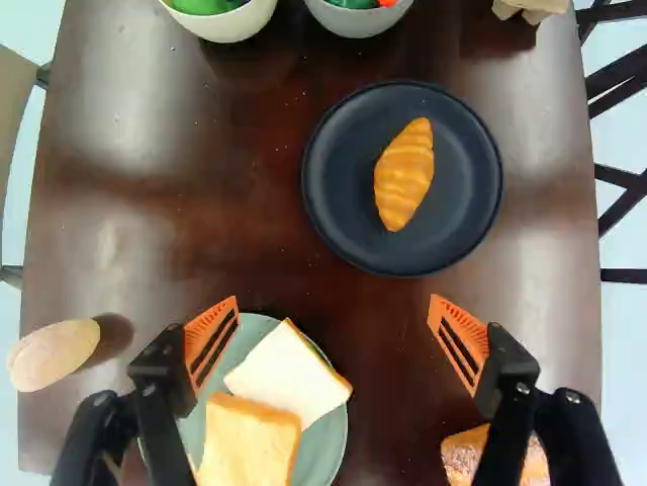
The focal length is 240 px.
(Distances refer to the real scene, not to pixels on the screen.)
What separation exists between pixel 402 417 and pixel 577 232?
13.25 inches

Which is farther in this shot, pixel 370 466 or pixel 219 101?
pixel 219 101

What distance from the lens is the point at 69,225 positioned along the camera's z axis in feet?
1.073

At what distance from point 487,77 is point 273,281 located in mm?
410

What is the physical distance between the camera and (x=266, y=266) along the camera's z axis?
31.9 cm

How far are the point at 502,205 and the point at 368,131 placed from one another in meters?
0.204

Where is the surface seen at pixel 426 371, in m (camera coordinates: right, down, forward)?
(0.119, 0.150, 0.306)

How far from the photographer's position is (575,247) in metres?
0.313

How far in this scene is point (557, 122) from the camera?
0.325 metres

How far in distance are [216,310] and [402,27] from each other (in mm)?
439

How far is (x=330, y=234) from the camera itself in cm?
30.8

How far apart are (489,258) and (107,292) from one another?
1.678 ft

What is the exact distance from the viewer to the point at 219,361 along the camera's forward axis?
1.010 feet

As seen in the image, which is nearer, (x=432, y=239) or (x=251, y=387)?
(x=251, y=387)

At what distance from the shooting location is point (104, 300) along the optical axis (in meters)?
0.319

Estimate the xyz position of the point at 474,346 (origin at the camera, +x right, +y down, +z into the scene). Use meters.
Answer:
(0.073, 0.048, 0.124)

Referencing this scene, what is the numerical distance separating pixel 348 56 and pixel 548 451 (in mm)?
440

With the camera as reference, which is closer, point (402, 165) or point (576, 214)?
point (402, 165)

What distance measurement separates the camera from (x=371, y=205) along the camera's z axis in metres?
0.316

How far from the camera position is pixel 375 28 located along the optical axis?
11.96 inches

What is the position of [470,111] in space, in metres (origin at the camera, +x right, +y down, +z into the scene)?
(0.180, -0.186, 0.312)
